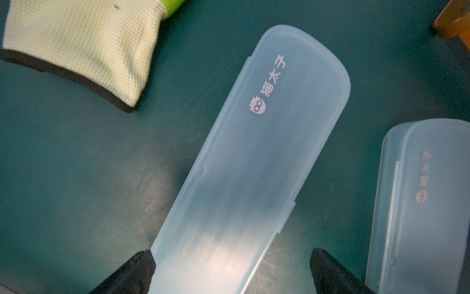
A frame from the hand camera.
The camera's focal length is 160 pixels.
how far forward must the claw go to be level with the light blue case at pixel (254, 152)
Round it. 2 in
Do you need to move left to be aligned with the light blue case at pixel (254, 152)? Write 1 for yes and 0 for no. 0
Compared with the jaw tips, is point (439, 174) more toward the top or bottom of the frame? top
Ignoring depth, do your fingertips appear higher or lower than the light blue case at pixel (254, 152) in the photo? lower
